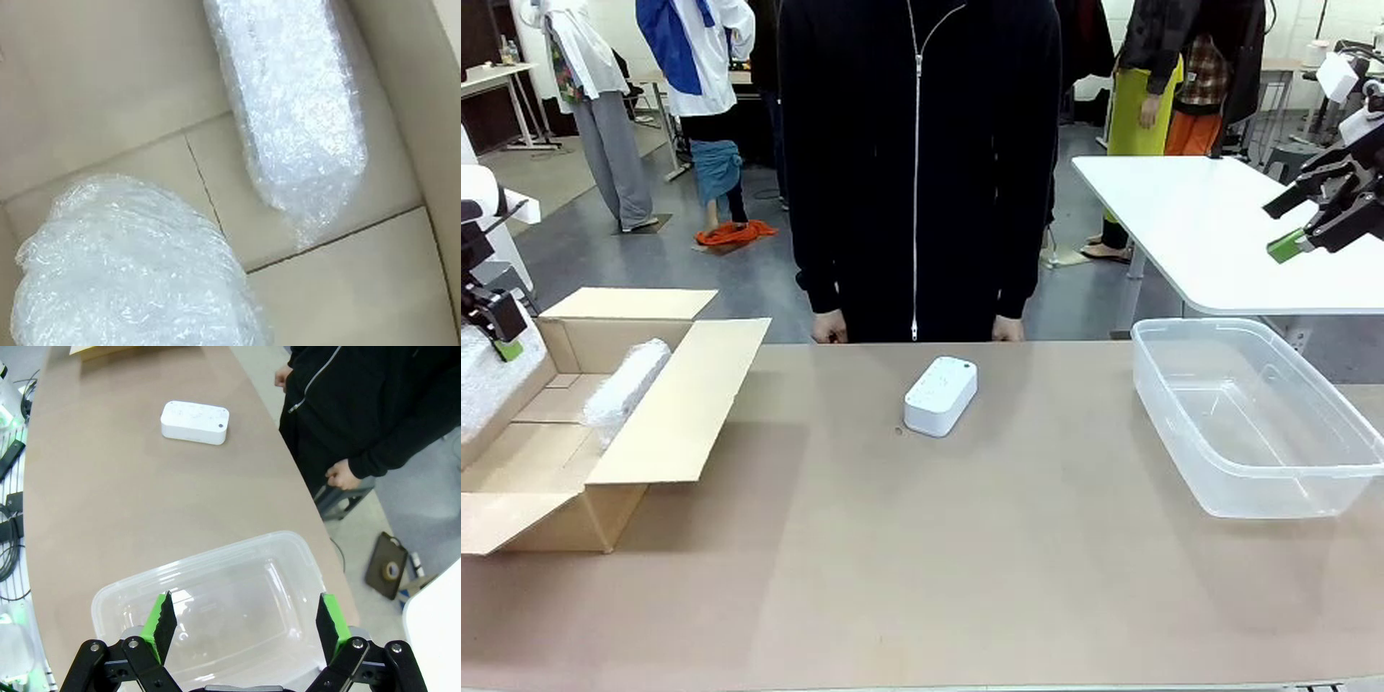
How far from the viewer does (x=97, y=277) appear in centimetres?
11.8

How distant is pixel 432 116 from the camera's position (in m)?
0.268

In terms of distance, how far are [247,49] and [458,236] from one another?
6.04 inches

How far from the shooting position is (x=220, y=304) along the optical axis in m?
0.121

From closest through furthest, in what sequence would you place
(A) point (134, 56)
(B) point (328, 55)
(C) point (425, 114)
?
(B) point (328, 55) < (C) point (425, 114) < (A) point (134, 56)

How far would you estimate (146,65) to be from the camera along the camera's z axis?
321 mm

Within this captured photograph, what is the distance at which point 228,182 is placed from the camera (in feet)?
1.067

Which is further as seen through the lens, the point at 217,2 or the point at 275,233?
the point at 275,233

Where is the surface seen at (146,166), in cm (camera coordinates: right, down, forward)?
(-5.0, -0.4, 32.4)

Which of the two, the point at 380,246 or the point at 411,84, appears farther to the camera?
the point at 380,246

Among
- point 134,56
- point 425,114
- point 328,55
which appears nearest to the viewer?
point 328,55

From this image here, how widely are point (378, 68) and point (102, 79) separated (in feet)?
0.539

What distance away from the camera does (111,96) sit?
321 millimetres

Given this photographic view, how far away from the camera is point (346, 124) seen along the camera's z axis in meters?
0.246

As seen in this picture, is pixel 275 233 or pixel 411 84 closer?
pixel 411 84

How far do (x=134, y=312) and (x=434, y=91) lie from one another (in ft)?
0.656

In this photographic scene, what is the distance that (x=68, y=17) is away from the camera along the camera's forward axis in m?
0.319

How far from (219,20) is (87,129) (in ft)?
0.381

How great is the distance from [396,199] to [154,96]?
0.158m

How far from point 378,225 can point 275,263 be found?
6.7cm

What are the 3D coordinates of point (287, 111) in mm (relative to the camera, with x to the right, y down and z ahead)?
(26, -28, 247)

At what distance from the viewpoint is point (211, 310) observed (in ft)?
0.389

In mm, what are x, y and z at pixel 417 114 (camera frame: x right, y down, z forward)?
(102, -33, 288)
